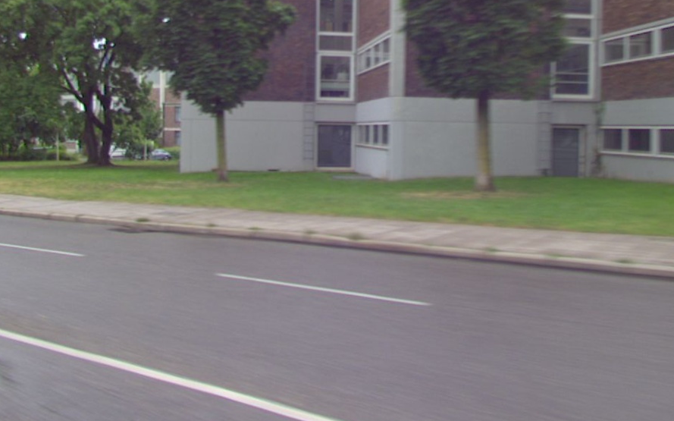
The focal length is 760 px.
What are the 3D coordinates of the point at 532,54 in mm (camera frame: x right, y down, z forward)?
(4824, -3724, 18295)

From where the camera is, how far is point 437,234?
13.0 m

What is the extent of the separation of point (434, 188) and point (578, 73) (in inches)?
327

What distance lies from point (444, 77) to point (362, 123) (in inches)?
467

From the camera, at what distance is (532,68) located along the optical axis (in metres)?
17.3

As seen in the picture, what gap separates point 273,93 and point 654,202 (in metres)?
17.6

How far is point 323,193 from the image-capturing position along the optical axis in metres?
22.1

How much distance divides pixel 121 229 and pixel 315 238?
5010mm

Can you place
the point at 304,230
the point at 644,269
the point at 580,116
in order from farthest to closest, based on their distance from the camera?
the point at 580,116
the point at 304,230
the point at 644,269

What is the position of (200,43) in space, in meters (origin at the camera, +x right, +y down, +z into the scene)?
(-4.20, -5.01, 23.05)

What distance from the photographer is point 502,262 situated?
10.6 metres

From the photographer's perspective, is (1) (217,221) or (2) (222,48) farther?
(2) (222,48)

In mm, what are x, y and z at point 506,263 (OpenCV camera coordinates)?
(2358, 700, 10582)

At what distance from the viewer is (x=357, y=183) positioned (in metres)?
25.8

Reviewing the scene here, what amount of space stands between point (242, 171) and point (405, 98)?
9091 mm

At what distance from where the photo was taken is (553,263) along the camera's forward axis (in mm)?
10243

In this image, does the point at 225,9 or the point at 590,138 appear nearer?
the point at 225,9

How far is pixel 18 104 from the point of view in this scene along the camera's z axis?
34919 millimetres

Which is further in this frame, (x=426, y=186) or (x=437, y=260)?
(x=426, y=186)

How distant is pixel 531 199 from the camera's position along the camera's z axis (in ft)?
60.0

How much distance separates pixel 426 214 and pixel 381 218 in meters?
0.90

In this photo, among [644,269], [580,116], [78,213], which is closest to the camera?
[644,269]

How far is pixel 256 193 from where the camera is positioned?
22.1 metres
